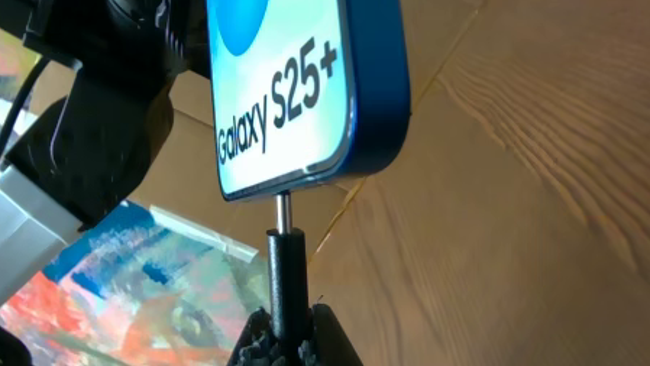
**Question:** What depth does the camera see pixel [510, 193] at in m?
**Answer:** The camera is 0.503 metres from pixel [510, 193].

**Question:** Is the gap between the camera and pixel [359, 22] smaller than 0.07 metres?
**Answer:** yes

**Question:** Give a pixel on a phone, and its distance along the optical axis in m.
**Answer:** [298, 45], 0.065 metres

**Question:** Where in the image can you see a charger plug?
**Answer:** [284, 275]

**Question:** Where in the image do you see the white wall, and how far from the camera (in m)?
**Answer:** I can't find the white wall in this picture.

